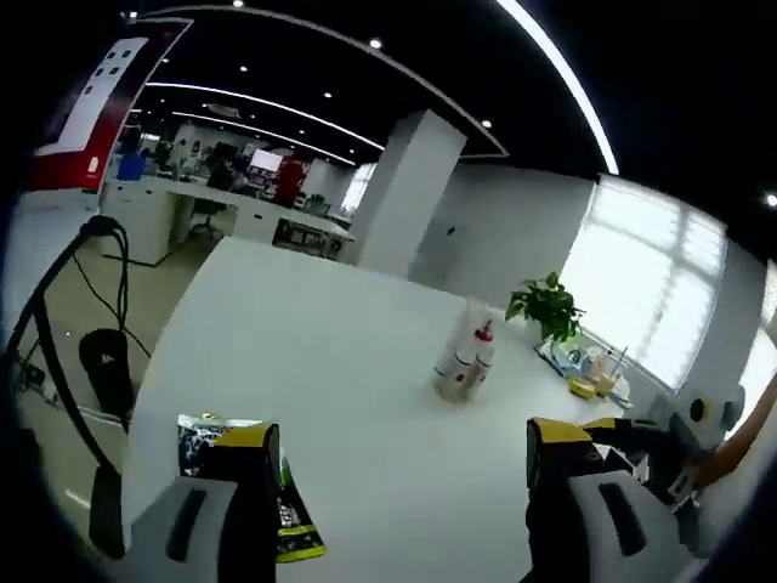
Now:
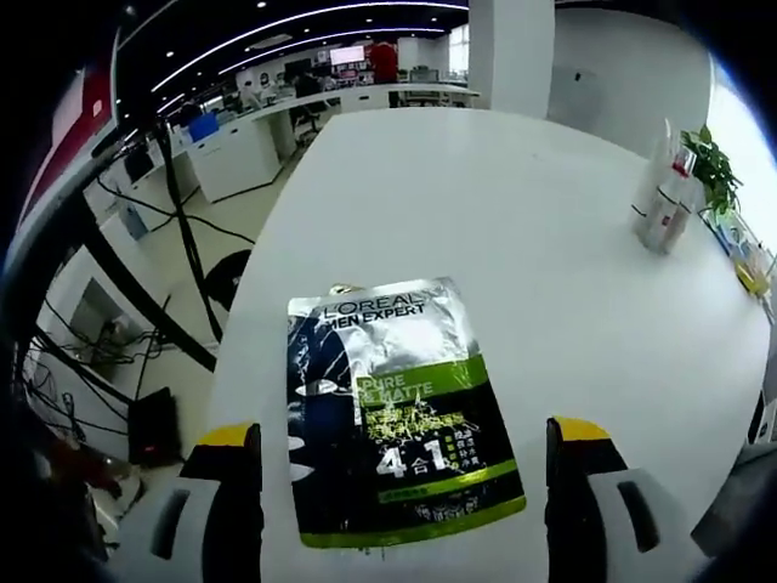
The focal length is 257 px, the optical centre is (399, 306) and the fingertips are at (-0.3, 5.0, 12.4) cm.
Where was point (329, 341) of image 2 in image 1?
[203, 447]
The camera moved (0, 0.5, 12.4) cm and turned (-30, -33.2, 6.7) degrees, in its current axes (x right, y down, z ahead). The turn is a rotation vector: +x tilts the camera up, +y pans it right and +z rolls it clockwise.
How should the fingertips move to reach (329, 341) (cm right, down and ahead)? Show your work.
Same point in image 1: (203, 447)
Lens distortion: too large to triangulate
Depth ~ 14.8 cm
Right of the camera ~ -4.2 cm
Down from the camera ~ 2.1 cm
Offset = (right, down, depth) - fingertips = (-4.2, 2.1, 14.8) - (-0.3, 5.0, 12.4) = (-3.9, -2.9, 2.4) cm
Between the fingers? no
